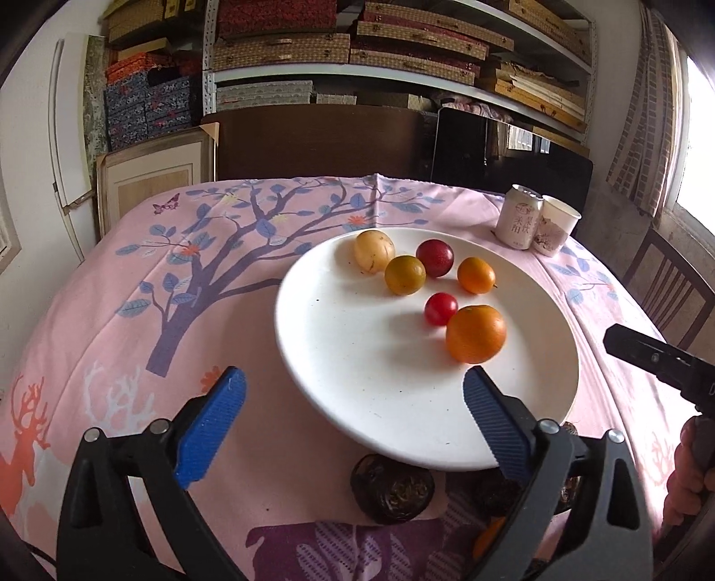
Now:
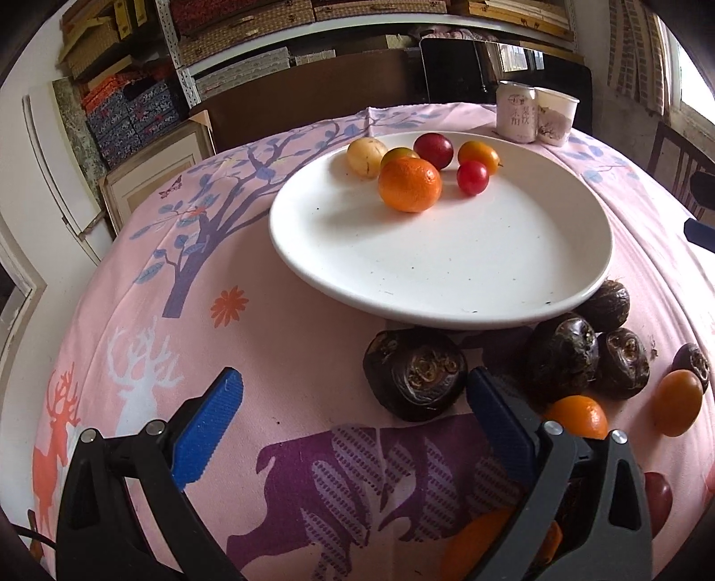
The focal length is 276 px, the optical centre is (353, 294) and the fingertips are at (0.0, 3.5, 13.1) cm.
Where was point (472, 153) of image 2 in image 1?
[472, 271]
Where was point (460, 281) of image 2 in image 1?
[439, 411]
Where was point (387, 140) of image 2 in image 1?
[395, 236]
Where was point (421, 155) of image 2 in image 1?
[424, 264]
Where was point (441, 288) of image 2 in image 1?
[422, 416]
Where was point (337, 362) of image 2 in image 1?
[325, 469]
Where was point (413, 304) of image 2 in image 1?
[397, 434]
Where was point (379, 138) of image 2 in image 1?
[388, 233]
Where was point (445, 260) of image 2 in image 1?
[429, 387]
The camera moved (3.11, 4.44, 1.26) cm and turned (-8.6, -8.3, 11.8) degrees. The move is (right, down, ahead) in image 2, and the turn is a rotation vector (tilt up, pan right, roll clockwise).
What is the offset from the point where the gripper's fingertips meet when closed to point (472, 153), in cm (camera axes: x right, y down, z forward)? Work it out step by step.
Same point in image 1: (472, 271)
Lens distortion: too large to triangulate
Depth ≈ 21.1 cm
Right of the camera ≈ 10.8 cm
Down from the camera ≈ -12.9 cm
Offset = (right, down, depth) − fingertips = (10.8, -12.9, 21.1) − (0.0, 3.5, 13.1) = (10.8, -16.4, 8.0) cm
Between the fingers? no
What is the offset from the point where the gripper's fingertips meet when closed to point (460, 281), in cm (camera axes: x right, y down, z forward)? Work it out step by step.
Same point in image 1: (439, 411)
Lens distortion: too large to triangulate
Depth ≈ 15.1 cm
Right of the camera ≈ 6.1 cm
Down from the camera ≈ -0.7 cm
Offset = (right, down, depth) − fingertips = (6.1, -0.7, 15.1) − (0.0, 3.5, 13.1) = (6.1, -4.2, 2.0) cm
Between the fingers? no
